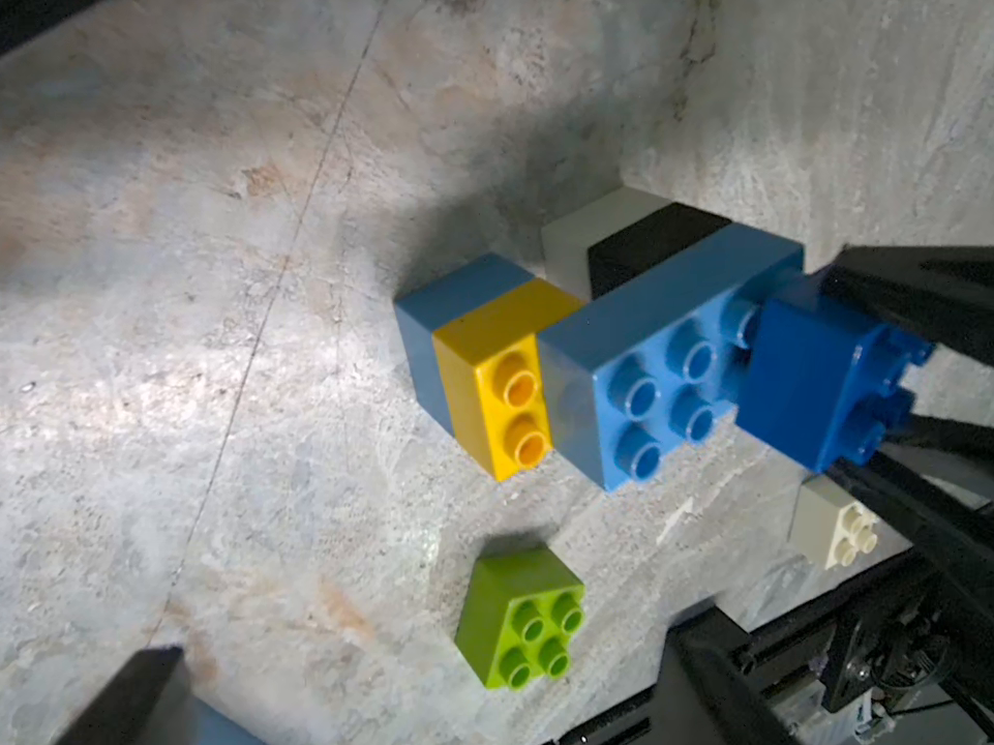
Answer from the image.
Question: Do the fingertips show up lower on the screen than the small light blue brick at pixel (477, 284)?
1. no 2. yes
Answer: 2.

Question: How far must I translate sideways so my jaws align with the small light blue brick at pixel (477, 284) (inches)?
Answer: right 0.6 in

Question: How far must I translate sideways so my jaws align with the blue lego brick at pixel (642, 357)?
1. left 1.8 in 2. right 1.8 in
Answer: 2.

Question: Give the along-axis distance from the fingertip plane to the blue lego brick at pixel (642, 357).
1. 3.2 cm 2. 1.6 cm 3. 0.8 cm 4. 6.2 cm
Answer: 4.

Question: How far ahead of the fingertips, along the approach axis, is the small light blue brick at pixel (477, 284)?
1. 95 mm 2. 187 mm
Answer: 1.

